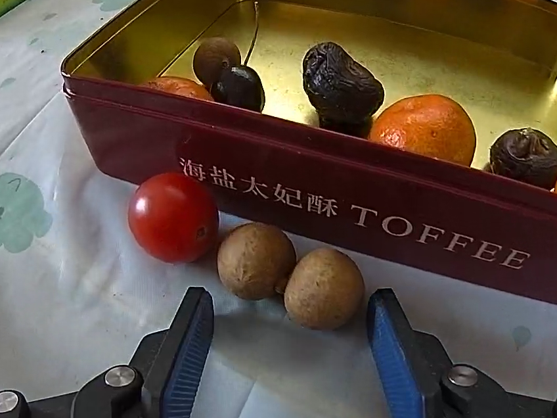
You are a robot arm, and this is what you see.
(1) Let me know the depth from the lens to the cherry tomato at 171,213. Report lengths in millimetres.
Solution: Close to 122mm.
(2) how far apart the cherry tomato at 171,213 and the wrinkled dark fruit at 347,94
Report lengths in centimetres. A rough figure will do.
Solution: It comes to 9cm.
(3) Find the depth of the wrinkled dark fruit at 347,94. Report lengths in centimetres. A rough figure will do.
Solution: The camera is 16cm from the wrinkled dark fruit at 347,94.
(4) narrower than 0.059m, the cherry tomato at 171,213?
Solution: Yes.
